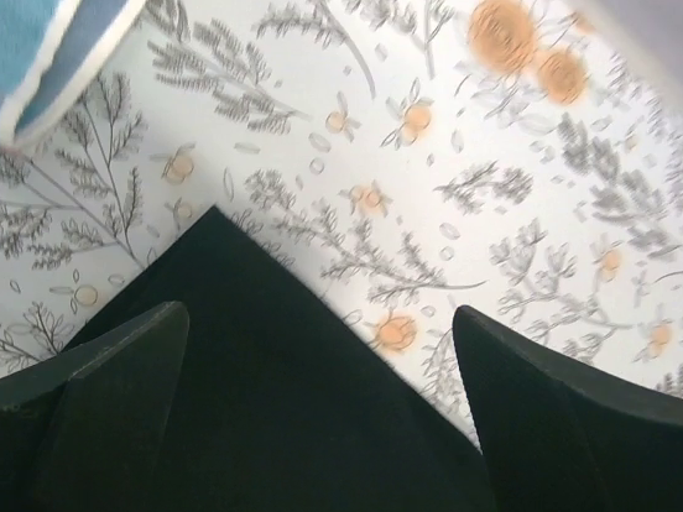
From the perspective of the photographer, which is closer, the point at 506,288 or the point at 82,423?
the point at 82,423

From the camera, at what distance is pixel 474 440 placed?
0.841 feet

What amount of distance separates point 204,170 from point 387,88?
0.096 metres

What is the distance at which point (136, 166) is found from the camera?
8.09 inches

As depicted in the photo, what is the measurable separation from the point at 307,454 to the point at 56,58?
0.202m

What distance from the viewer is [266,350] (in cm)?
22.4

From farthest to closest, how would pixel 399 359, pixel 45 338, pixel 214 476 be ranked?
pixel 399 359 > pixel 214 476 > pixel 45 338

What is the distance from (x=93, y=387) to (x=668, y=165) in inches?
12.44

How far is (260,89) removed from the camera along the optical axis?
8.60 inches

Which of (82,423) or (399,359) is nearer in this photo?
(82,423)

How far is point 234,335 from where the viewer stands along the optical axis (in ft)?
0.720

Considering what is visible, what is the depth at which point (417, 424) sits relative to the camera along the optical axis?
24.6 centimetres

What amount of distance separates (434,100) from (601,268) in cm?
13.4

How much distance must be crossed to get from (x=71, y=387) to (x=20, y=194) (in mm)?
148

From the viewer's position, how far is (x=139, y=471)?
112mm

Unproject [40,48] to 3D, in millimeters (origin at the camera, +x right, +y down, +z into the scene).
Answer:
(-115, -79, 178)

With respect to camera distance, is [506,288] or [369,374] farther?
[506,288]

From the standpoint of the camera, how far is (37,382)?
8.3 cm

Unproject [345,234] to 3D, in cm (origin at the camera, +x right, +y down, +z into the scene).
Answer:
(0.2, -1.0, 23.3)

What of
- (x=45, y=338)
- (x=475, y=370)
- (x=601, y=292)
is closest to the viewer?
(x=475, y=370)

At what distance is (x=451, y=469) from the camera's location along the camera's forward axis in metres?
0.251

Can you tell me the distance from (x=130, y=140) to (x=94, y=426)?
147mm

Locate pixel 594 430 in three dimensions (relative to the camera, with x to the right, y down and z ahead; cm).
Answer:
(3.8, 2.6, 7.4)
